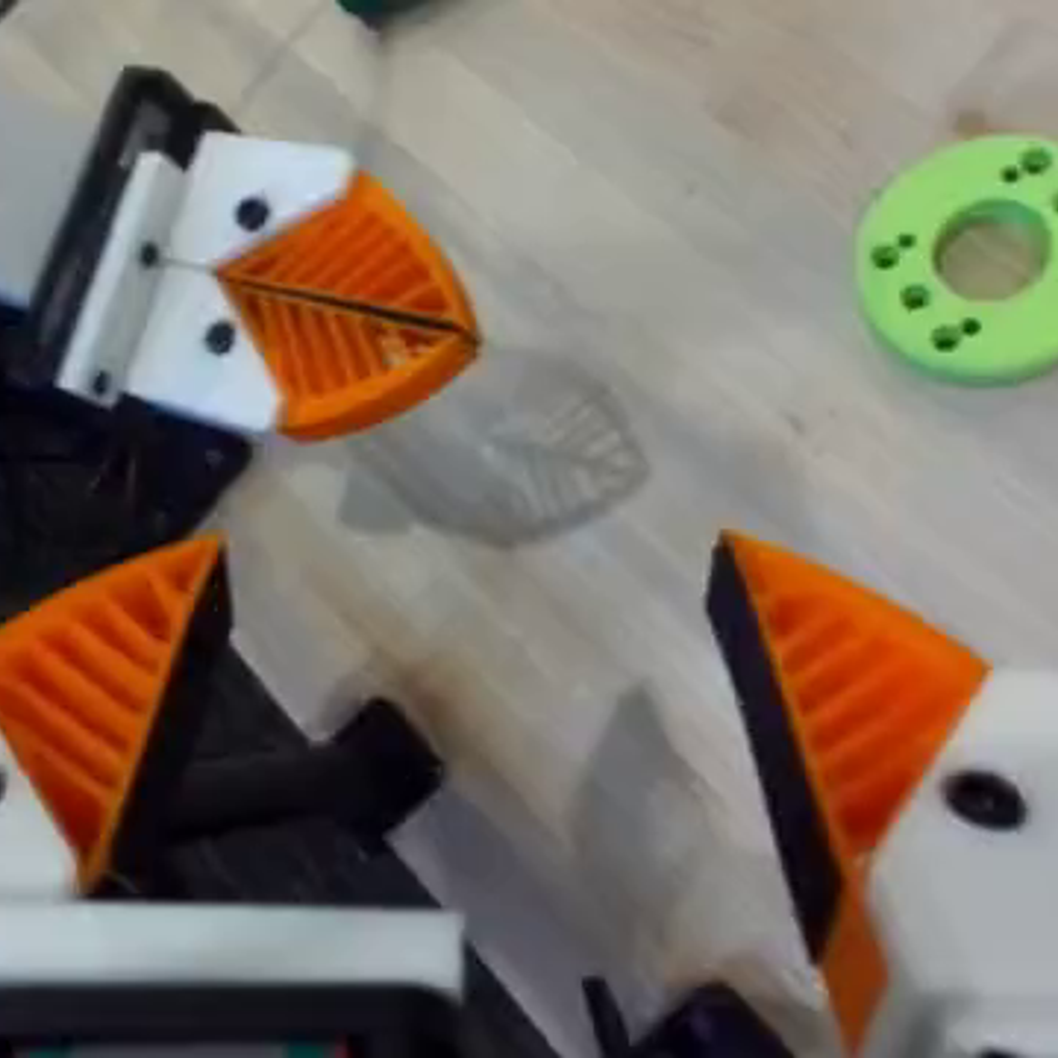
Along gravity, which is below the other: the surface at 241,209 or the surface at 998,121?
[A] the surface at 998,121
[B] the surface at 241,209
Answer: A
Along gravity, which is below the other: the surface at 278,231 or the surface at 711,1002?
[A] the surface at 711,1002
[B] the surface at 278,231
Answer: A
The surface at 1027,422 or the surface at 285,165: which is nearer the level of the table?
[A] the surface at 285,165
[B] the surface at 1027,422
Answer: B
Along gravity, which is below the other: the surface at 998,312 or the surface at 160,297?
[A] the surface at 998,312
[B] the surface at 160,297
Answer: A
